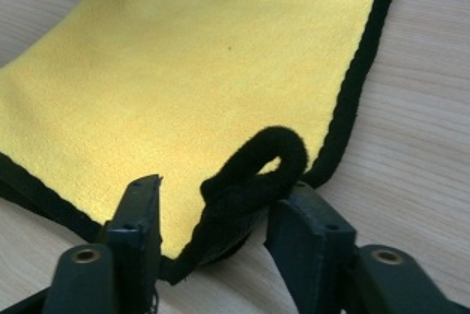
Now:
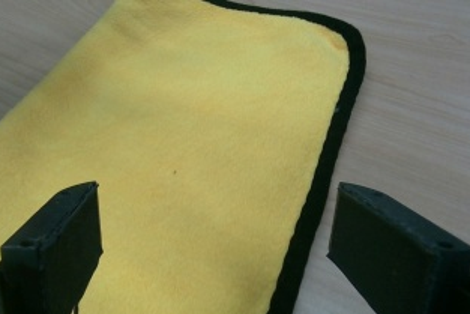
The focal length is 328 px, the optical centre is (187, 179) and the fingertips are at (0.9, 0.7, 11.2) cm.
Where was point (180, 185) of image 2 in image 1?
[236, 57]
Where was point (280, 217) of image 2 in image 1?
[330, 70]
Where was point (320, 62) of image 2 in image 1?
out of view
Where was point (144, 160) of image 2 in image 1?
[200, 41]
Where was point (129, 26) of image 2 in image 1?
out of view
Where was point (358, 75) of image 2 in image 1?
out of view
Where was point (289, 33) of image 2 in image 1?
out of view
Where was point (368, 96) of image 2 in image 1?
out of view
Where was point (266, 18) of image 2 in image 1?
out of view
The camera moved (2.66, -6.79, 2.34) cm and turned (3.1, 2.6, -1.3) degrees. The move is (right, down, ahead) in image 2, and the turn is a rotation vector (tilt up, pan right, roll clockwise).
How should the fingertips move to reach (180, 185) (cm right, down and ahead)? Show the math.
Match in image 1: (236, 57)
Lens distortion: small
Without the rotation = (236, 57) rotated by (-3.1, -2.6, 1.3) degrees = (223, 78)
Disparity in y = 78 − 185 = -107 px
Pixels from centre = 78 − 179 = -101 px
Depth = (focal length × move down − pixels from centre × move ahead) / disparity = (328 × (-6.79) − (-101) × 2.34) / (-107) = (-2227.12 − (-236.34)) / (-107) = -1990.78 / (-107) = 18.6 cm
Right of the camera = (x − centre x) × depth / focal length = (180 − 187) × 18.6 / 328 = -0.4 cm
Down from the camera = (y − centre y) × depth / focal length = (185 − 179) × 18.6 / 328 = 0.3 cm
From the fingertips = (right, down, depth) − fingertips = (-0.4, 0.3, 18.6) − (0.9, 0.7, 11.2) = (-1.3, -0.4, 7.4) cm
Is that point where the fingertips would close? no
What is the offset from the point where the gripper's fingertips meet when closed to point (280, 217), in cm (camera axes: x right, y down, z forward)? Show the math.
Match in image 1: (330, 70)
Lens distortion: small
Without the rotation = (330, 70) rotated by (-3.1, -2.6, 1.3) degrees = (313, 94)
Disparity in y = 94 − 217 = -123 px
Pixels from centre = 94 − 179 = -85 px
Depth = (focal length × move down − pixels from centre × move ahead) / disparity = (328 × (-6.79) − (-85) × 2.34) / (-123) = (-2227.12 − (-198.9)) / (-123) = -2028.22 / (-123) = 16.5 cm
Right of the camera = (x − centre x) × depth / focal length = (280 − 187) × 16.5 / 328 = 4.7 cm
Down from the camera = (y − centre y) × depth / focal length = (217 − 179) × 16.5 / 328 = 1.9 cm
From the fingertips = (right, down, depth) − fingertips = (4.7, 1.9, 16.5) − (0.9, 0.7, 11.2) = (3.8, 1.2, 5.3) cm
Is that point where the fingertips would close? no
